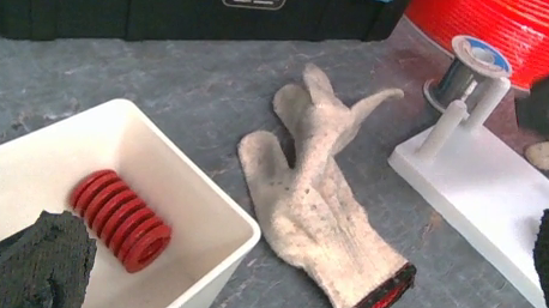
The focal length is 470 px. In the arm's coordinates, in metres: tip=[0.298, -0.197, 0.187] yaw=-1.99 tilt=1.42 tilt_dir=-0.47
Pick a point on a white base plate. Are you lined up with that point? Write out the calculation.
White base plate: at (488, 185)
Spot straight below the gripper: below the image
Offset right in the image ≈ 0.192 m
Offset up in the image ≈ 0.219 m
Image right, in the arm's axes = (cos(yaw), sin(yaw)) = (cos(-1.99), sin(-1.99)) = (-0.407, -0.913)
Image up, in the arm's axes = (-sin(yaw), cos(yaw)) = (0.913, -0.407)
Move = offset right × image right + offset up × image up = 0.192 × (-0.407, -0.913) + 0.219 × (0.913, -0.407) = (0.122, -0.264) m
Target = tip + move = (0.298, -0.197) + (0.122, -0.264) = (0.420, -0.461) m
Distance to move = √(0.122² + (-0.264)²) = 0.291 m
Lined up (within 0.02 m)? 0.291 ≥ 0.02, so no
